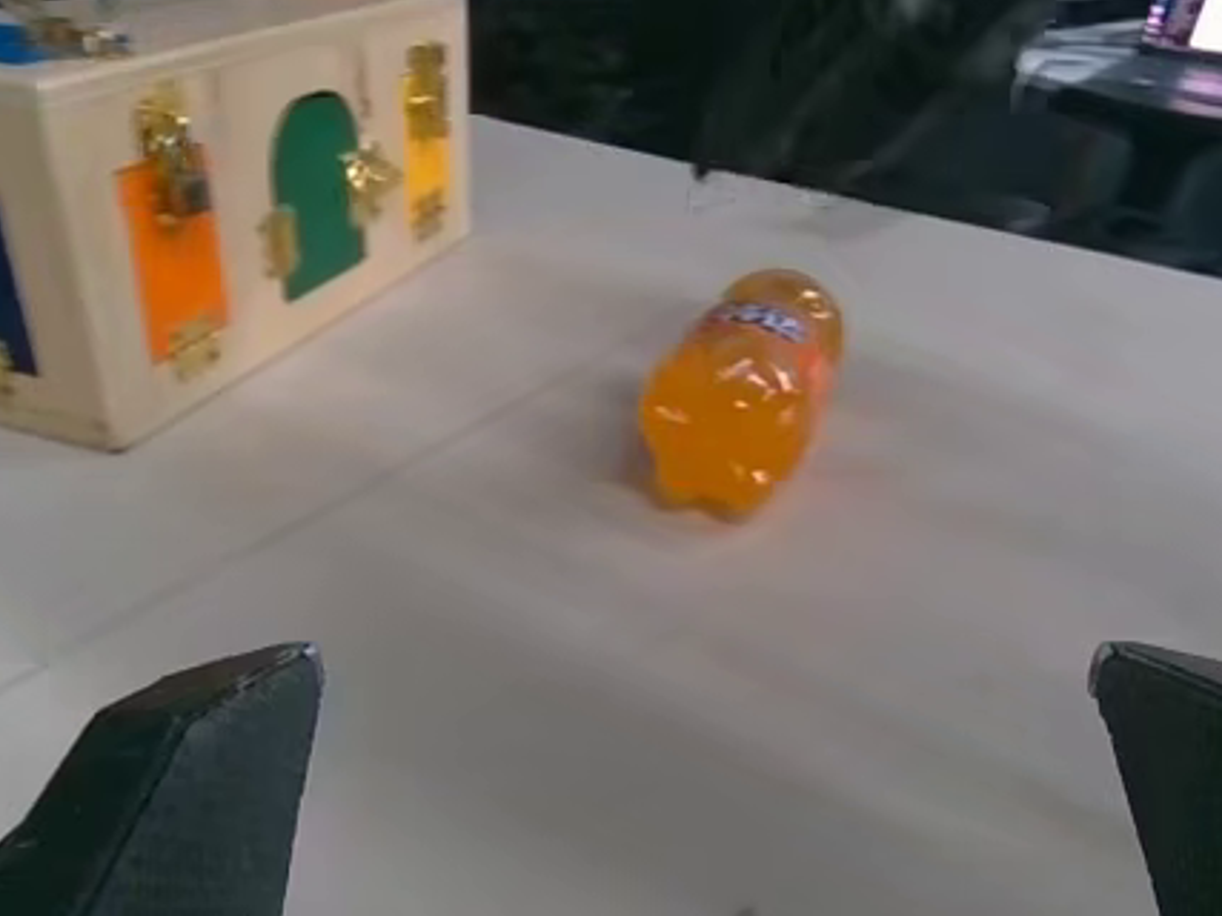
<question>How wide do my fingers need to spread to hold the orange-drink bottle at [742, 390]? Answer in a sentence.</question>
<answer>The true width of the orange-drink bottle at [742, 390] is 52 millimeters.</answer>
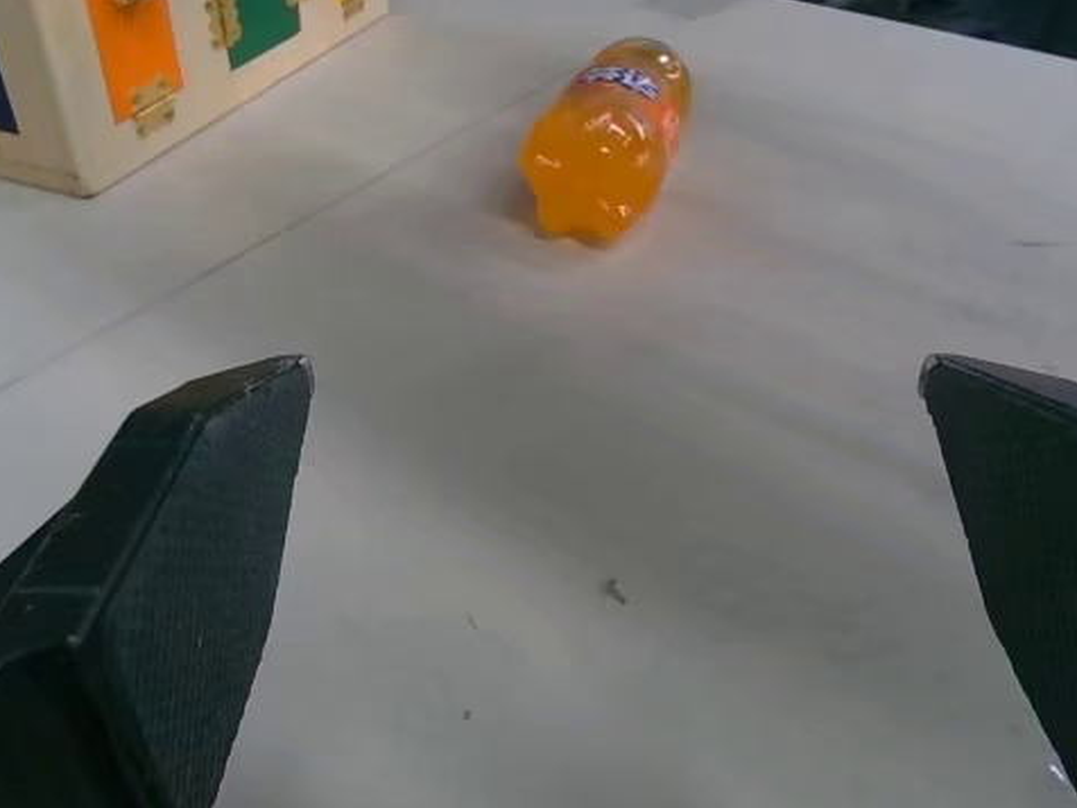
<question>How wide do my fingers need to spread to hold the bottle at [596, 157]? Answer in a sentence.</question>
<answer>The true width of the bottle at [596, 157] is 50 millimeters.</answer>
